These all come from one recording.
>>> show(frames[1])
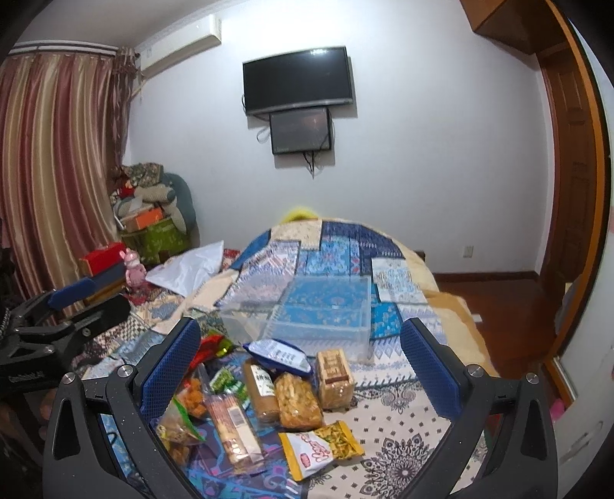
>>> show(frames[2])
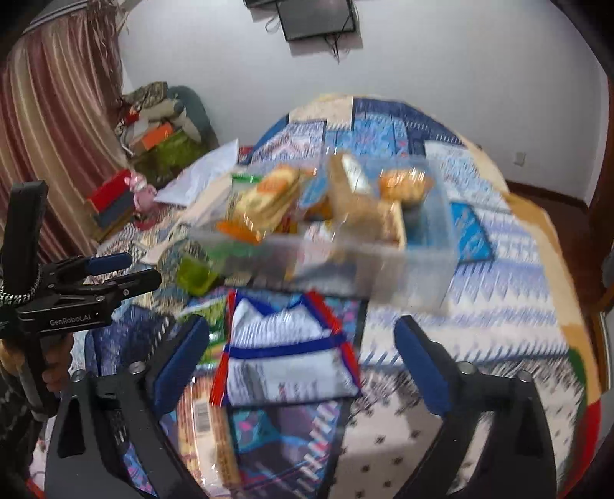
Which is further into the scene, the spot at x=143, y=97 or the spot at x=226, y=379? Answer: the spot at x=143, y=97
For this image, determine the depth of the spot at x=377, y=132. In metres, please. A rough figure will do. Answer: 0.5 metres
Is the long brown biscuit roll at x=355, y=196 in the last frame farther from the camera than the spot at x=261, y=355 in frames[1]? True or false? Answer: false
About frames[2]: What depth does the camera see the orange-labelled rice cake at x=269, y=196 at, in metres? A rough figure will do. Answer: 0.2 metres
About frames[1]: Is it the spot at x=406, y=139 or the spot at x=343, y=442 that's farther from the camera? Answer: the spot at x=406, y=139
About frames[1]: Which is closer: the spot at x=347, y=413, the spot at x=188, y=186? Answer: the spot at x=347, y=413
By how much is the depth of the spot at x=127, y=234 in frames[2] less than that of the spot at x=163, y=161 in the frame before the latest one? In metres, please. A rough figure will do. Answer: 0.9 metres
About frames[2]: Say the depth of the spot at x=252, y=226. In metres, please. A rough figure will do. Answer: 0.2 metres
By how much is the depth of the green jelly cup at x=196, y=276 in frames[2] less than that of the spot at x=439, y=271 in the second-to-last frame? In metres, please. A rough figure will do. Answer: 1.3 metres
